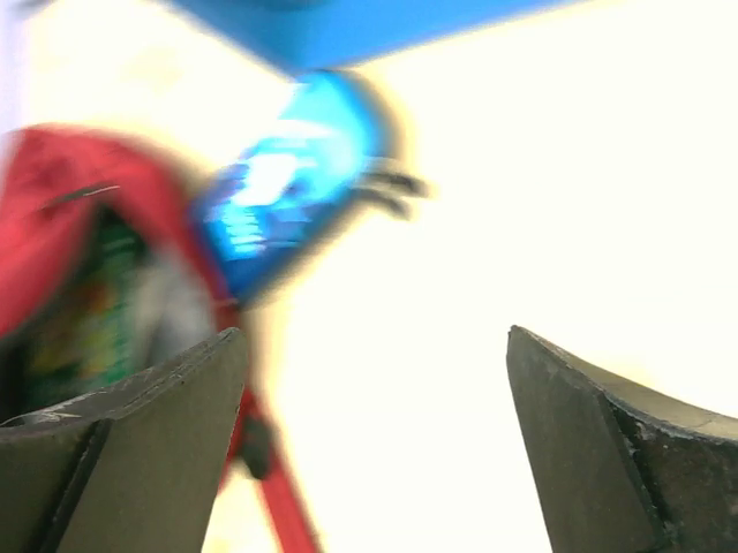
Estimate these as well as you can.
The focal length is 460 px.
Distance from camera to the spot at [157, 99]: does it exceed 40 inches?
nope
Distance from camera to the spot at [430, 224]: does it exceed 30 inches?
nope
Distance from camera to the spot at [239, 43]: does it exceed 8.8 inches?
yep
Distance from camera to the spot at [491, 29]: does it exceed 9 inches?
yep
Distance from camera to the spot at [223, 202]: does it exceed 20 inches?
nope
Distance from camera to the spot at [577, 274]: does it exceed 20 inches?
nope
From the camera's point of view, is the spot at [691, 44] more than 5 inches away?
yep
What is the Euclidean distance between the spot at [577, 274] and the spot at [239, 43] in inches?
11.6
